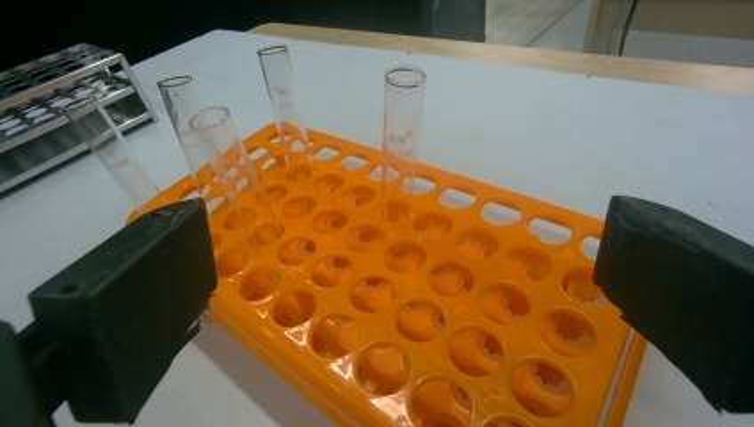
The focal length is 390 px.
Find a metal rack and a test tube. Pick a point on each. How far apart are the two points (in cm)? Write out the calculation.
Metal rack: pixel (84, 70), depth ≈ 35.9 cm
Test tube: pixel (95, 128), depth ≈ 17.5 cm
Difference in the image plane ≈ 17.3 cm
Depth difference = 35.9 - 17.5 = 18.4 cm
Total distance = sqrt(difference in the image plane^2 + depth difference^2) = sqrt(17.3^2 + 18.4^2) = 25.3 cm
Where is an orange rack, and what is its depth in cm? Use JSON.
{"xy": [436, 319], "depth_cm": 14.6}
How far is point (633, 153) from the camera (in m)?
0.27
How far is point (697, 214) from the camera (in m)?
0.22
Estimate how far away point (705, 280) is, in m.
0.06
